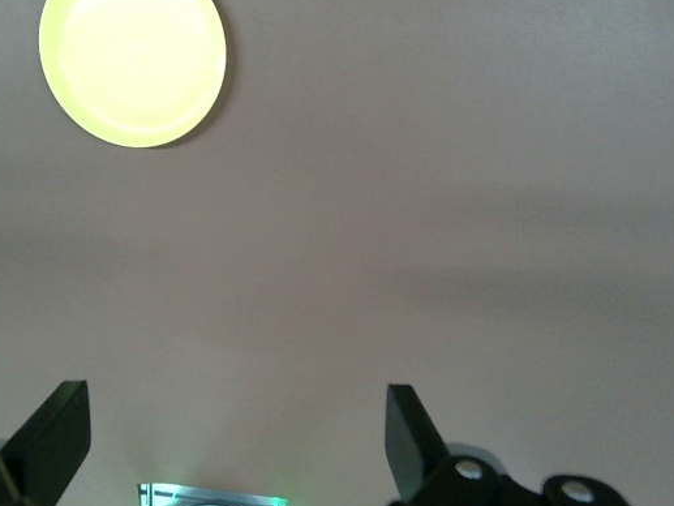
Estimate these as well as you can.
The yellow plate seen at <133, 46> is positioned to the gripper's left.
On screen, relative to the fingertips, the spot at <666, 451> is lower.
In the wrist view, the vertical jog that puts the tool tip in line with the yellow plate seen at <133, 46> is 7.3 inches up.
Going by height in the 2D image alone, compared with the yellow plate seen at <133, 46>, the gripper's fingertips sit lower.
